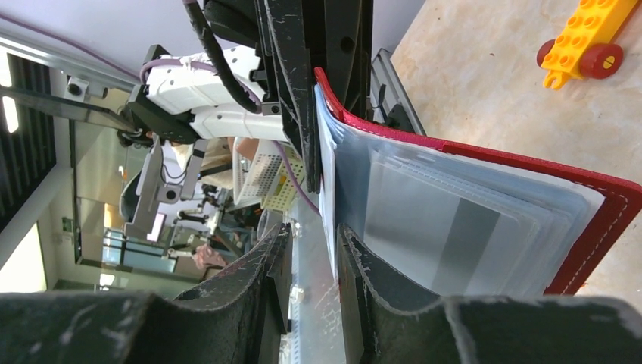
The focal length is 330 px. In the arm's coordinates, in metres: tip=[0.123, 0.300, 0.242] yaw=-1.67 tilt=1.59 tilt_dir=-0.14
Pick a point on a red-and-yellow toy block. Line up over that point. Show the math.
Red-and-yellow toy block: pixel (581, 56)
Going straight down, the gripper lands at: (610, 315)
Gap right in the picture: about 0.098 m (measured in the arm's xy plane; from this camera angle, the point appears left of the landing spot)
Gap up in the picture: about 0.173 m
Picture right, in the arm's axes = (cos(yaw), sin(yaw)) = (cos(-1.67), sin(-1.67)) = (-0.099, -0.995)
Picture up, in the arm's axes = (-sin(yaw), cos(yaw)) = (0.995, -0.099)
Move = gap right * picture right + gap up * picture up = 0.098 * (-0.099, -0.995) + 0.173 * (0.995, -0.099) = (0.162, -0.115) m
Target = tip + move = (0.123, 0.300) + (0.162, -0.115) = (0.285, 0.185) m
Distance to move = sqrt(0.162^2 + (-0.115)^2) = 0.199 m
Lined up before moving (within 0.02 m)? 0.199 >= 0.02, so no
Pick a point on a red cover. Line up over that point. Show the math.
Red cover: pixel (618, 211)
Going straight down, the gripper lands at: (610, 315)
Gap right in the picture: about 0.084 m
Gap up in the picture: about -0.027 m (measured in the arm's xy plane; from this camera angle, the point appears above the landing spot)
Picture right, in the arm's axes = (cos(yaw), sin(yaw)) = (cos(-1.67), sin(-1.67)) = (-0.099, -0.995)
Picture up, in the arm's axes = (-sin(yaw), cos(yaw)) = (0.995, -0.099)
Move = gap right * picture right + gap up * picture up = 0.084 * (-0.099, -0.995) + (-0.027) * (0.995, -0.099) = (-0.035, -0.081) m
Target = tip + move = (0.123, 0.300) + (-0.035, -0.081) = (0.088, 0.219) m
Distance to move = sqrt((-0.035)^2 + (-0.081)^2) = 0.088 m
Lined up before moving (within 0.02 m)? 0.088 >= 0.02, so no
